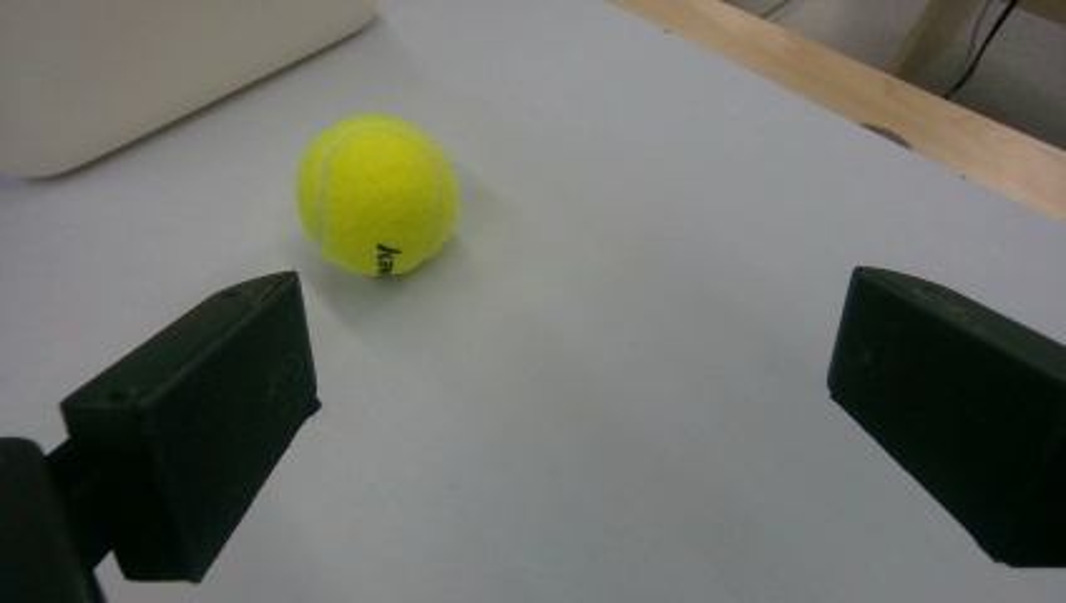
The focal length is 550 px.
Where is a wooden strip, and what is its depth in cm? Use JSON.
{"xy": [883, 104], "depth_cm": 36.3}
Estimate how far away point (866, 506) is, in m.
0.198
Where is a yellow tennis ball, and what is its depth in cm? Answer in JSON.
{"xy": [380, 192], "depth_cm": 20.4}
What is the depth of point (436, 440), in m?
0.210
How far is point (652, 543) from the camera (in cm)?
19.0
